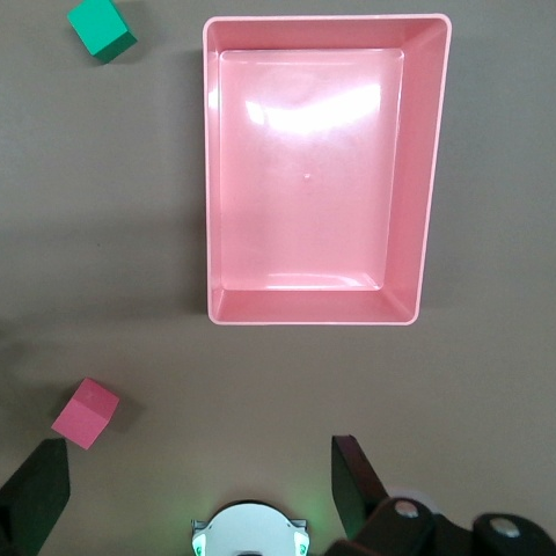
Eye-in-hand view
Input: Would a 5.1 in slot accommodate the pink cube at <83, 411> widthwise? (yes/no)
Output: yes
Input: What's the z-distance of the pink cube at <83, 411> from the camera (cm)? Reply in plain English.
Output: The range from the camera to the pink cube at <83, 411> is 61.1 cm.
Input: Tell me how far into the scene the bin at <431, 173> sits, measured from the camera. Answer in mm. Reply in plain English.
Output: The bin at <431, 173> is at a depth of 471 mm.
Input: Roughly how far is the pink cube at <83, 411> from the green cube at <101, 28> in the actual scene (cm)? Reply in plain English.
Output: Going straight from the pink cube at <83, 411> to the green cube at <101, 28> covers 47.4 cm.
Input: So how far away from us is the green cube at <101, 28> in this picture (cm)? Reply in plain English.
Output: In camera coordinates, the green cube at <101, 28> has a depth of 47.8 cm.
